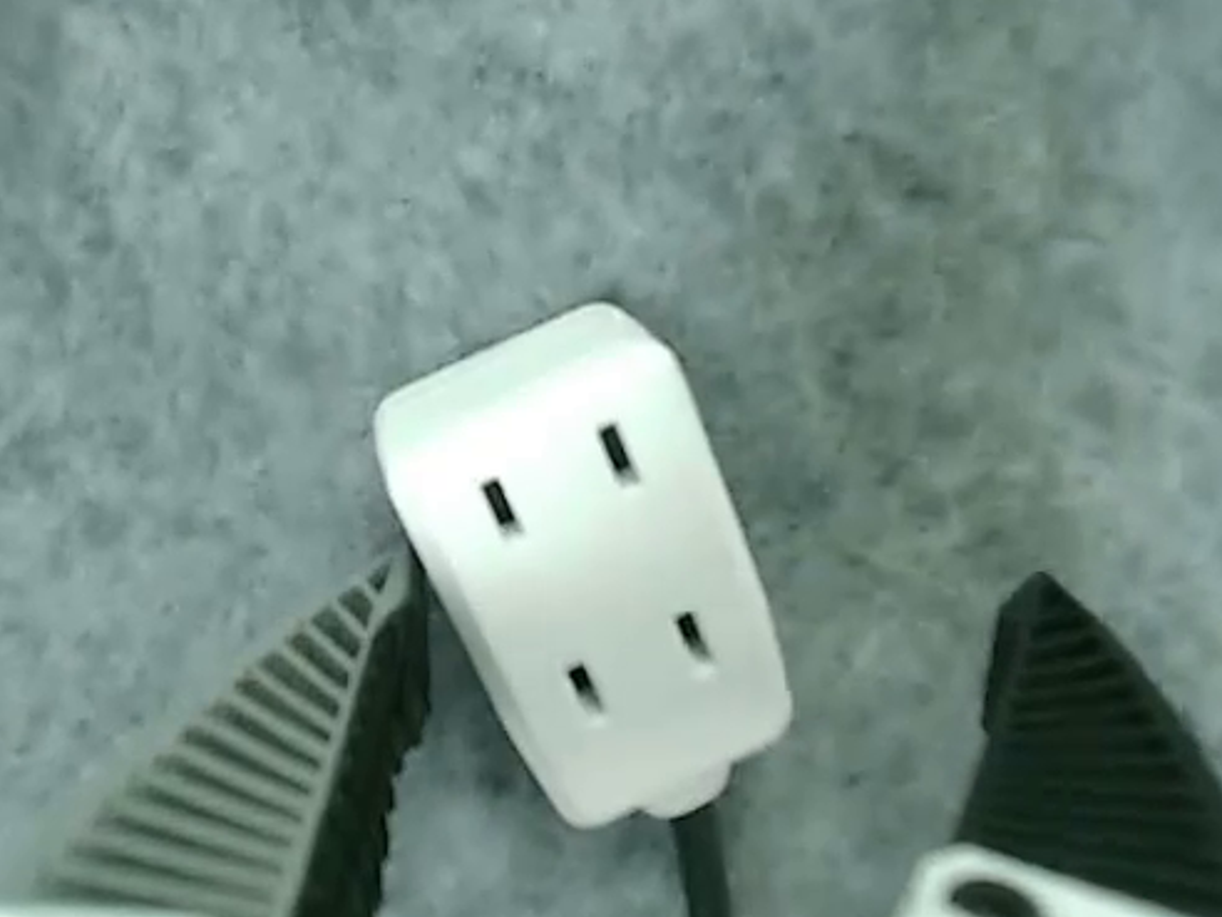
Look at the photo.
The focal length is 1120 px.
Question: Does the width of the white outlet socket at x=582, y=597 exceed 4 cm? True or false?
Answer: False.

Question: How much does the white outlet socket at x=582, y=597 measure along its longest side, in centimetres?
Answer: About 5.4 cm.

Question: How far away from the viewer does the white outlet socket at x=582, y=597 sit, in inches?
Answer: About 4.1 in.

